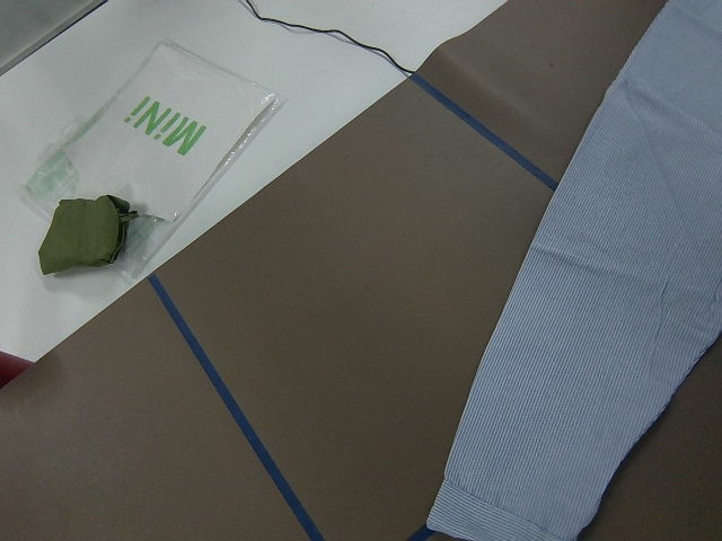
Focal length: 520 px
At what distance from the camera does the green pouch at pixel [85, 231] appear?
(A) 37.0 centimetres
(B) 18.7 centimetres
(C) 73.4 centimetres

(C)

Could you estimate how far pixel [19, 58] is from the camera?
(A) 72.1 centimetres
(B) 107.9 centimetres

(B)

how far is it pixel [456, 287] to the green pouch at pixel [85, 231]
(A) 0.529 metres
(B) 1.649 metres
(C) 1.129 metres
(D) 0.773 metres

(A)

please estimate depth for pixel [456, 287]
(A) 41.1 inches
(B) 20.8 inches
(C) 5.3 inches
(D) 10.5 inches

(B)

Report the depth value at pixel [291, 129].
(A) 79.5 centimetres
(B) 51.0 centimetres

(A)

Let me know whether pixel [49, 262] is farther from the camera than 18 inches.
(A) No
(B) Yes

(B)

